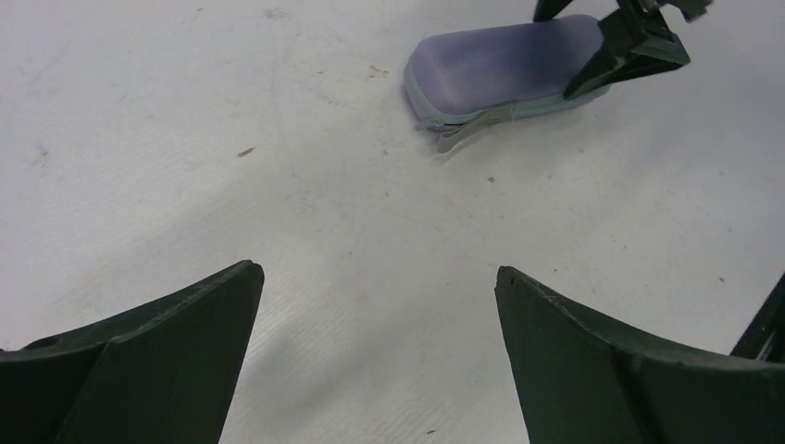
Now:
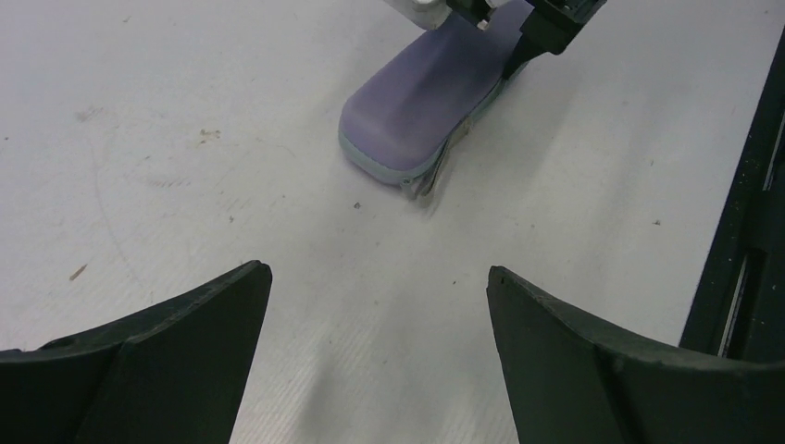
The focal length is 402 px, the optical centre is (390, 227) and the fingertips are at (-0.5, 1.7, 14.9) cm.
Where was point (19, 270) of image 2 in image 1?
[196, 132]
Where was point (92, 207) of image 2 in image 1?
[265, 99]
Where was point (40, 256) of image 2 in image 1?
[215, 126]
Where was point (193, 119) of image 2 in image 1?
[366, 53]
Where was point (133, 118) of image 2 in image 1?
[314, 32]
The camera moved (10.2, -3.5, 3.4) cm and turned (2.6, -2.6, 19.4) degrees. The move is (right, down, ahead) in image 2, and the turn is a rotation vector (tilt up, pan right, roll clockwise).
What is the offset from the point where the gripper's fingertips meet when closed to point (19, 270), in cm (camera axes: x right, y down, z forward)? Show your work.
In image 1: (196, 132)
Lens distortion: small
With the camera's turn undone = (196, 132) rotated by (-2.6, 2.6, -19.4) degrees = (202, 217)
Parallax in x = 202 - 19 = 183 px
Pixels from centre = 202 - 390 = -188 px
Depth = (focal length * move right - pixels from centre * move ahead) / parallax = (402 * 10.2 - (-188) * 3.4) / 183 = (4100.4 - (-639.2)) / 183 = 4739.6 / 183 = 25.9 cm
Right of the camera: about -24.2 cm
Down from the camera: about 2.8 cm
Offset = (right, down, depth) - fingertips = (-24.2, 2.8, 25.9) - (-0.5, 1.7, 14.9) = (-23.7, 1.1, 11.0) cm
Would closing now pinch that exact spot? no
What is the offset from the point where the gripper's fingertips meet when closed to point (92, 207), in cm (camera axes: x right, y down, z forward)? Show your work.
In image 1: (265, 99)
Lens distortion: small
With the camera's turn undone = (265, 99) rotated by (-2.6, 2.6, -19.4) degrees = (254, 164)
Parallax in x = 254 - 92 = 162 px
Pixels from centre = 254 - 390 = -136 px
Depth = (focal length * move right - pixels from centre * move ahead) / parallax = (402 * 10.2 - (-136) * 3.4) / 162 = (4100.4 - (-462.4)) / 162 = 4562.8 / 162 = 28.2 cm
Right of the camera: about -21.3 cm
Down from the camera: about -1.4 cm
Offset = (right, down, depth) - fingertips = (-21.3, -1.4, 28.2) - (-0.5, 1.7, 14.9) = (-20.8, -3.1, 13.3) cm
Would closing now pinch that exact spot? no
